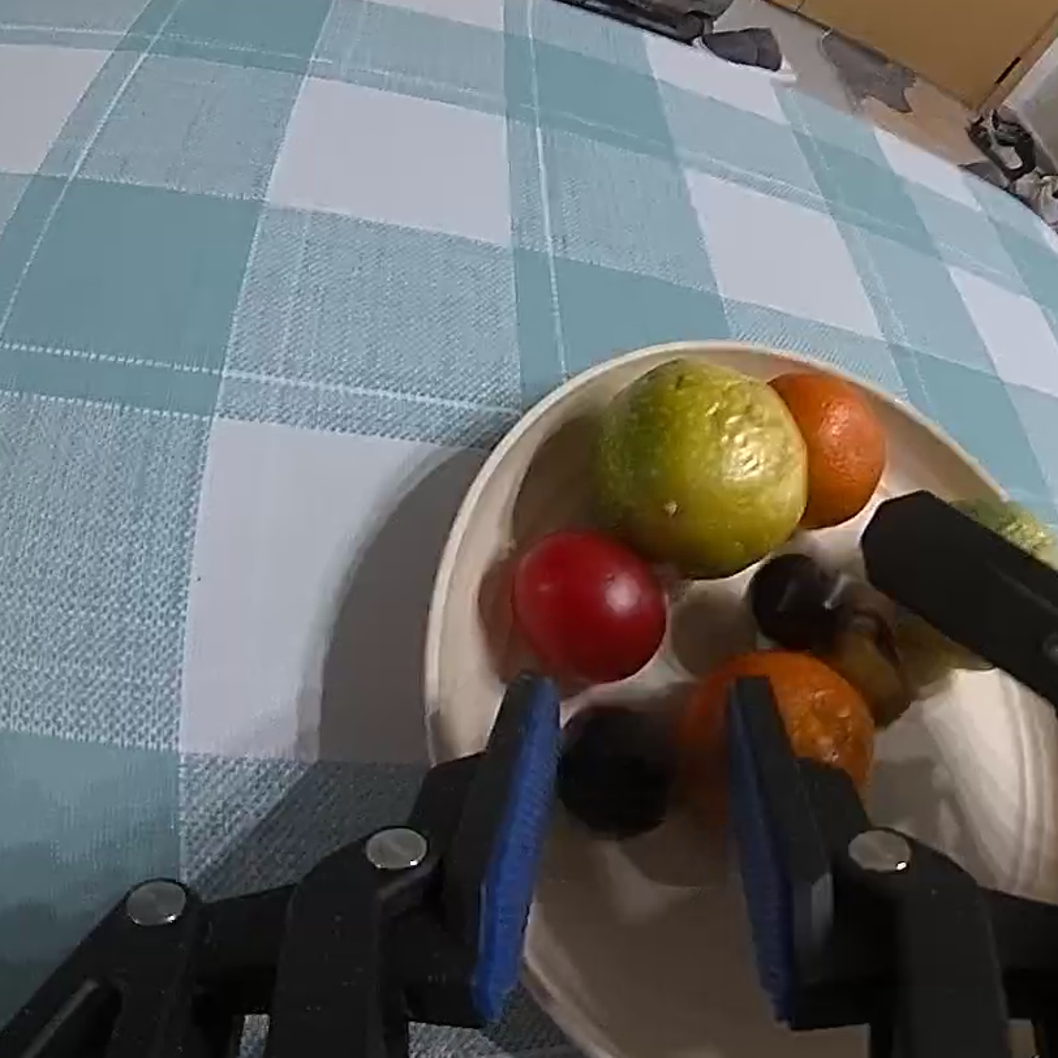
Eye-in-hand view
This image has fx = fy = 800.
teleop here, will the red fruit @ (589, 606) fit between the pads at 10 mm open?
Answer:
nope
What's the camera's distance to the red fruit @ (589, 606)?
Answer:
It's roughly 149 mm from the lens.
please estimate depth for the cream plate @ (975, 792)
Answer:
Its depth is about 199 mm.
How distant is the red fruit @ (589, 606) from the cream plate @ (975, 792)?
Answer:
It's about 130 mm.
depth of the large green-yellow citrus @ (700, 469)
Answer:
It's 152 mm away.
